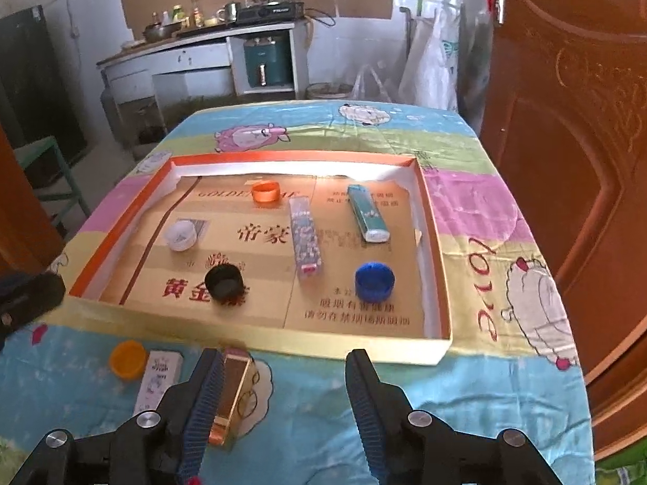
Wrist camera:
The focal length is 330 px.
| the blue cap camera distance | 24.0 cm. |
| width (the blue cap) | 3.0 cm. |
